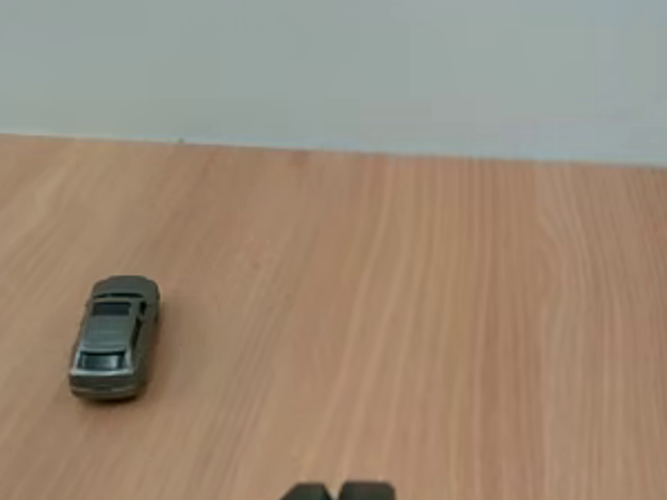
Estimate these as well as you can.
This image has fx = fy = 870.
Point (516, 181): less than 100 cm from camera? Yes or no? yes
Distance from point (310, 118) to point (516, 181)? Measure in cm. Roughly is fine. 12 cm
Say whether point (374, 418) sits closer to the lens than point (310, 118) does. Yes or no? yes
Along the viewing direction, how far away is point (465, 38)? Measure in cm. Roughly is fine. 45 cm
